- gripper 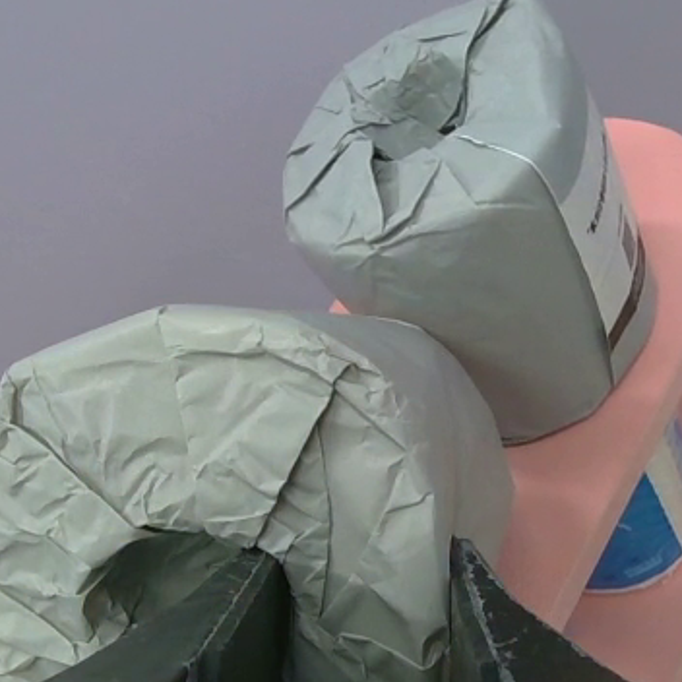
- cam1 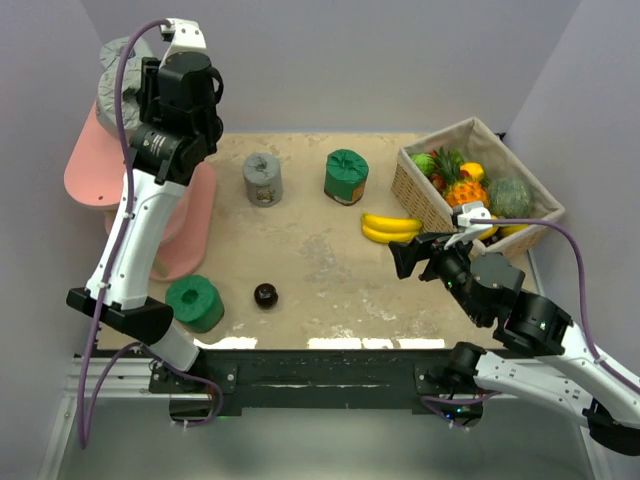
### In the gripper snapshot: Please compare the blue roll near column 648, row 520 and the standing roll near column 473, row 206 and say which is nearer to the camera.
standing roll

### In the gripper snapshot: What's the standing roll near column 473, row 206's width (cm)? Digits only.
10.0

